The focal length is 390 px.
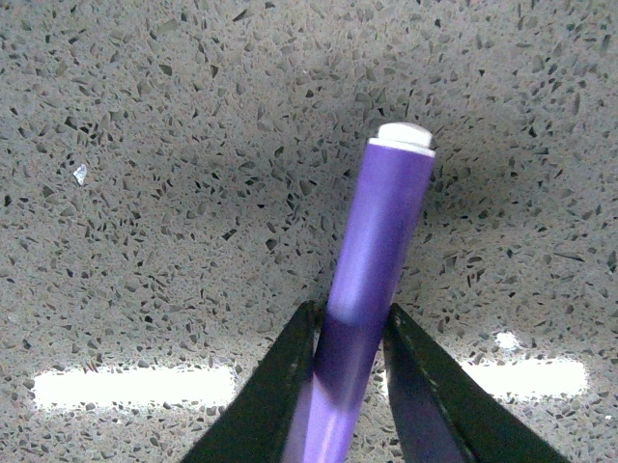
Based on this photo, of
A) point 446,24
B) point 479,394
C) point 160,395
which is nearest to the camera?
point 479,394

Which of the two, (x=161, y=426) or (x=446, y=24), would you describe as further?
(x=161, y=426)

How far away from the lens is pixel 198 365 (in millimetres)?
107

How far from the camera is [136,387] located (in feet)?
0.356

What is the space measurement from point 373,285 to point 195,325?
2.02 inches

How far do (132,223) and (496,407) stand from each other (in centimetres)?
9.1

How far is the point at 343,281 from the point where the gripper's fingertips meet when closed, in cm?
1.8

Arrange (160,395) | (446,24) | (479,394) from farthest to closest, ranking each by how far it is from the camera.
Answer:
1. (160,395)
2. (446,24)
3. (479,394)

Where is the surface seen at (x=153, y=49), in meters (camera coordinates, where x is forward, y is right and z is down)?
(0.091, -0.037, -0.045)

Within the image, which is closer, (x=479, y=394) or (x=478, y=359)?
(x=479, y=394)

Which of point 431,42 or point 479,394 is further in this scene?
point 431,42

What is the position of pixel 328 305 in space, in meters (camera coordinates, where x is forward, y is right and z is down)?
(0.093, 0.005, 0.016)

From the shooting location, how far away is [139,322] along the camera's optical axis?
10.5cm

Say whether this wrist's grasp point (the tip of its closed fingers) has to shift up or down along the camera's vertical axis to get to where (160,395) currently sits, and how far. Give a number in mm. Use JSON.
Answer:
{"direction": "down", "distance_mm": 24}

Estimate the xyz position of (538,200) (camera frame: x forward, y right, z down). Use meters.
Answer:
(0.096, 0.057, -0.009)

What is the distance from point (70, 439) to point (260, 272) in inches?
3.02

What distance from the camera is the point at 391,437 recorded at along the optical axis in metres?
0.108

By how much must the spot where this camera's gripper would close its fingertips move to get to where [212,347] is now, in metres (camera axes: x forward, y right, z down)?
(0.004, -0.035, 0.009)

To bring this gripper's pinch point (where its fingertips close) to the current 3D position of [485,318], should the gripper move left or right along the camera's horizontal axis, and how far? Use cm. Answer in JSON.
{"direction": "right", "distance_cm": 3.8}

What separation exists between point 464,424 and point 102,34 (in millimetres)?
112

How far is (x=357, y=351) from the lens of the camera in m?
0.089

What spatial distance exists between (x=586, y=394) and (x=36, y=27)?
6.73 inches

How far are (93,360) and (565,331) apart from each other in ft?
0.427

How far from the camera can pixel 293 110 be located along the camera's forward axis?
93 millimetres

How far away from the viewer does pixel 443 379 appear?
71mm

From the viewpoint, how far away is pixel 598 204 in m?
0.096

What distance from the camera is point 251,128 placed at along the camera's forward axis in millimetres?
94
